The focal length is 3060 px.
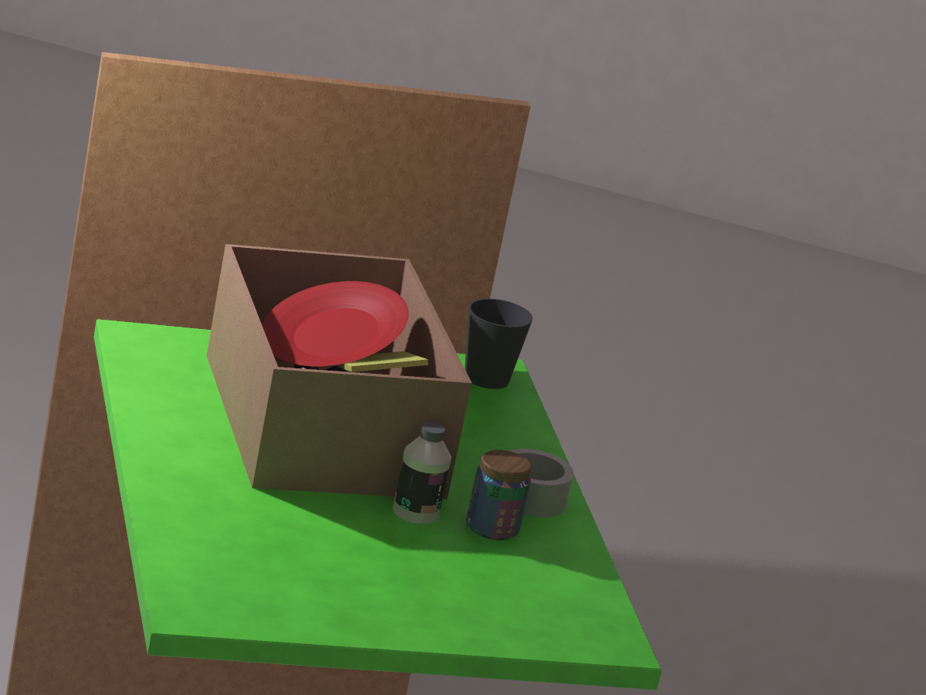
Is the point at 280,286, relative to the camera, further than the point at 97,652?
No

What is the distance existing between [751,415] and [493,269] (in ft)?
6.24

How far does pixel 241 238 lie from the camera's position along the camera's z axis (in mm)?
4569

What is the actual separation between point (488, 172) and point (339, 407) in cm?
81.2

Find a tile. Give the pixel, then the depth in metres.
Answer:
[384, 361], 3.996 metres

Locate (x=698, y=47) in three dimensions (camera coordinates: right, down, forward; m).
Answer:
(0.564, -0.717, 7.325)

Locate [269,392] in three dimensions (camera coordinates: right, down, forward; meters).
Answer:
(-0.243, 0.057, 3.851)

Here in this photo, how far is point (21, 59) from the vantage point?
7.56 m

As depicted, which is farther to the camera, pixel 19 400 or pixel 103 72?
pixel 19 400

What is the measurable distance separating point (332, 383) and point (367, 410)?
6.3 centimetres

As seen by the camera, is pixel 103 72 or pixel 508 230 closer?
pixel 103 72

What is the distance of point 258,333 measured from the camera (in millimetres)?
3932

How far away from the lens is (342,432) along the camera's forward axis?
3901mm

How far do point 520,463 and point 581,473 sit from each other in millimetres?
2175

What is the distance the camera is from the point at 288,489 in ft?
12.86

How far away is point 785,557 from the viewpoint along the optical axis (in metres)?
5.89

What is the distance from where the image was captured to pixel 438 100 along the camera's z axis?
4.53m

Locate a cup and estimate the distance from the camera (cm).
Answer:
(495, 340), 427.3 cm

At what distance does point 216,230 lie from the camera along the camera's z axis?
4.56m
